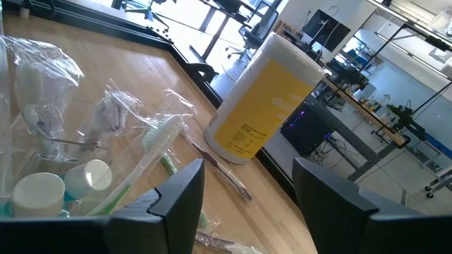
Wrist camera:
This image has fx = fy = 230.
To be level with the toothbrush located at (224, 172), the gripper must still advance 226 millimetres.
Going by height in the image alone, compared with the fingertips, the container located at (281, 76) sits higher.
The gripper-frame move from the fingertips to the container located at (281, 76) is 63 millimetres right, 7 millimetres up and 243 millimetres forward.
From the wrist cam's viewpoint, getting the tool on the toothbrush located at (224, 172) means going down.
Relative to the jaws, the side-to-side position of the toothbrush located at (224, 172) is 20 millimetres left.
